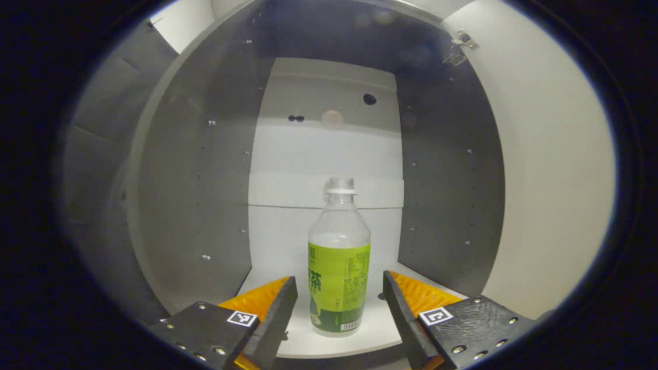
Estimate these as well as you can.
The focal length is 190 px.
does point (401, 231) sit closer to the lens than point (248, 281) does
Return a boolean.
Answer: false
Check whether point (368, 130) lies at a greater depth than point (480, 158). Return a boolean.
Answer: true
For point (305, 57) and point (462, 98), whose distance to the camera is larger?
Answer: point (305, 57)
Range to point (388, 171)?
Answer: 447 millimeters
